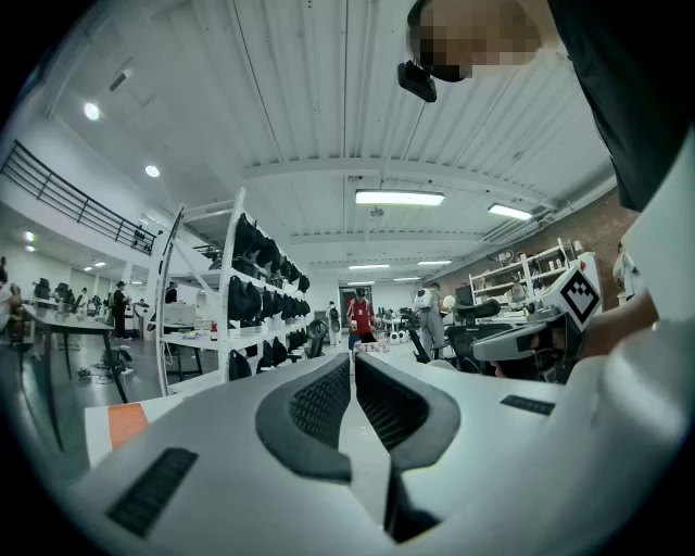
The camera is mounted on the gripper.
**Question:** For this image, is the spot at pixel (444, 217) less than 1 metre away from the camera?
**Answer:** No.

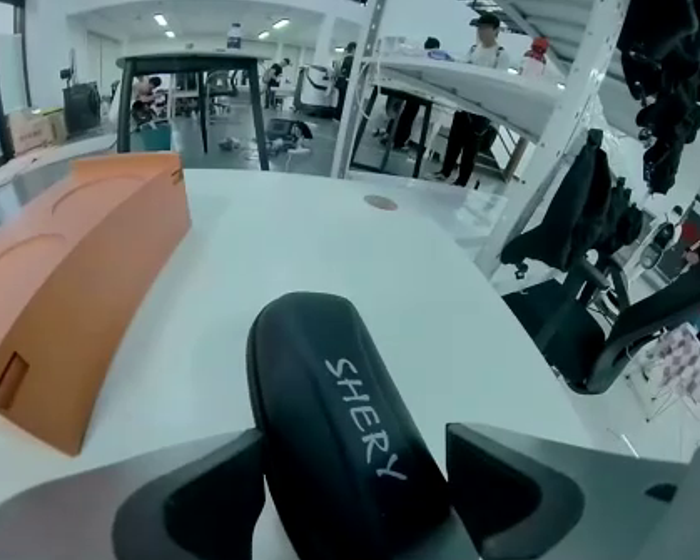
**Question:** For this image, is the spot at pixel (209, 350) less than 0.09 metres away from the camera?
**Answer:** No.

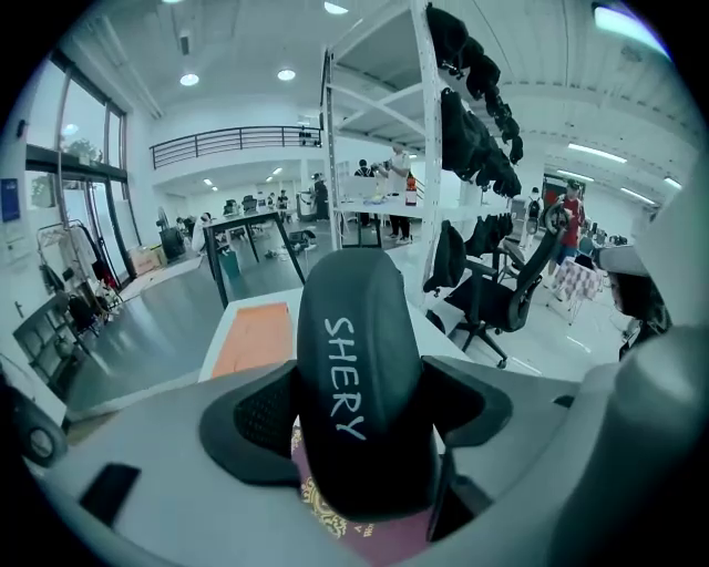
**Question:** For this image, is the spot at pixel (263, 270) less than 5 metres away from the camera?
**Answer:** Yes.

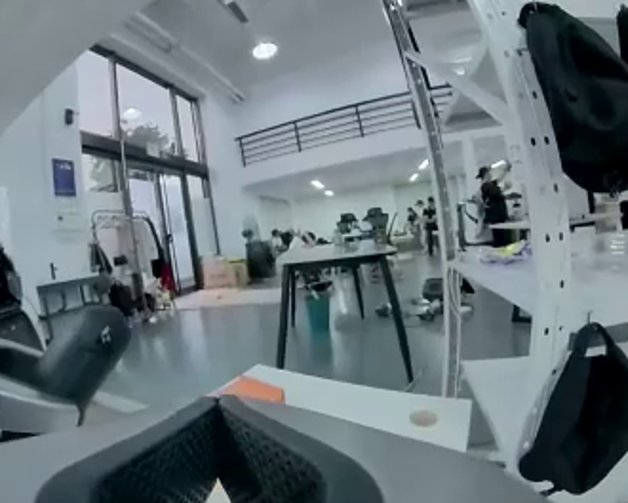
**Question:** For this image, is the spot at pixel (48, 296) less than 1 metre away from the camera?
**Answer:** No.

